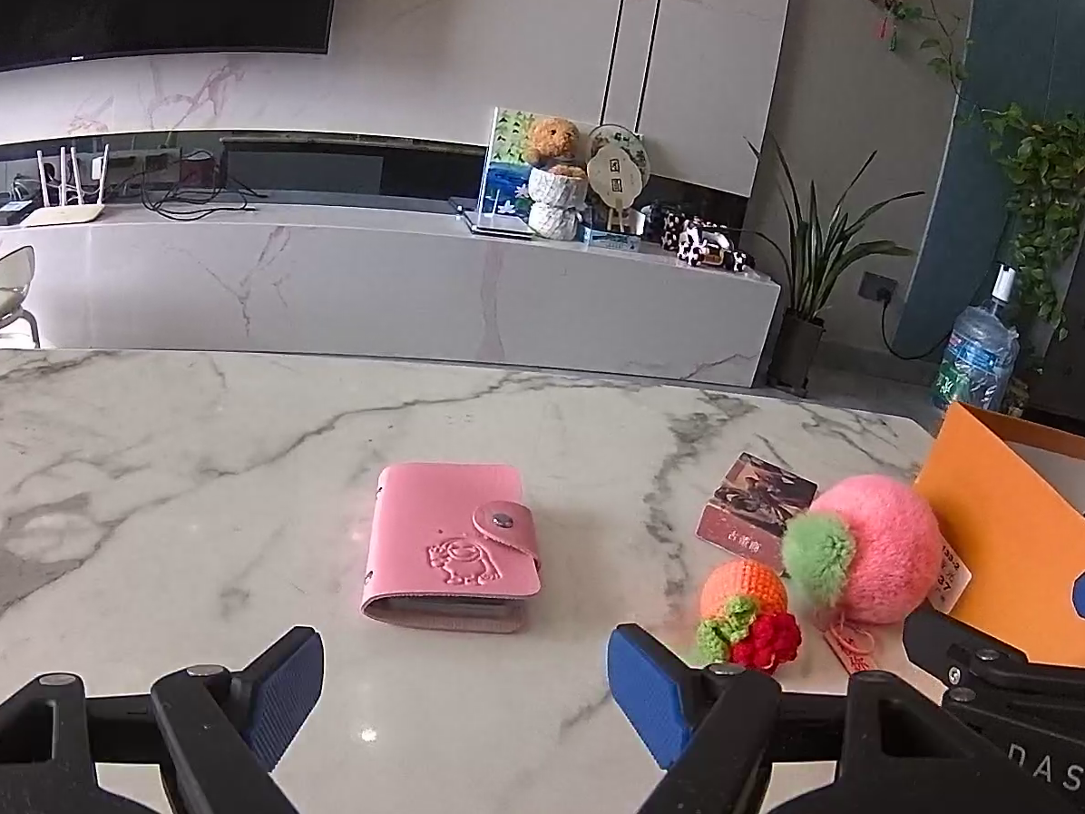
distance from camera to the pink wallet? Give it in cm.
30.5 centimeters

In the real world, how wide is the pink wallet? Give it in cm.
7.6 centimeters

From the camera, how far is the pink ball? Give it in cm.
28.1 centimeters

